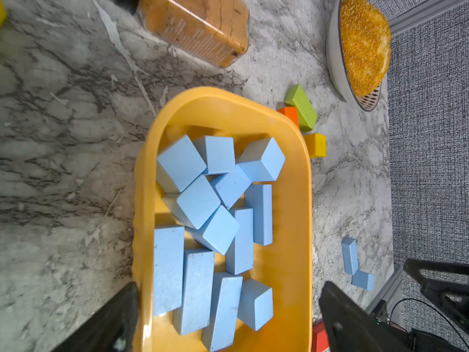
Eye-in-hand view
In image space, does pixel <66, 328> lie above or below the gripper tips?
Pixel <66, 328> appears below the gripper tips in the image.
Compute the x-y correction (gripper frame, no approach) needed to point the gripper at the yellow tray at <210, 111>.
To line the gripper up with the yellow tray at <210, 111> in its own frame, it should move 1.2 centimeters to the left and 6.4 centimeters up.
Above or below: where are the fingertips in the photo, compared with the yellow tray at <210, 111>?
In the photo, the fingertips are below the yellow tray at <210, 111>.
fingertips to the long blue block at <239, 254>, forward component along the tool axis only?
The approach-axis offset between the TCP and the long blue block at <239, 254> is 7.8 centimeters.
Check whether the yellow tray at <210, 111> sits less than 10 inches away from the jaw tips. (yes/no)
Yes
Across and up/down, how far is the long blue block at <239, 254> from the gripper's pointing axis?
Aligning the claw with the long blue block at <239, 254> in the gripper's own frame takes 1.2 centimeters to the right and 6.0 centimeters down.
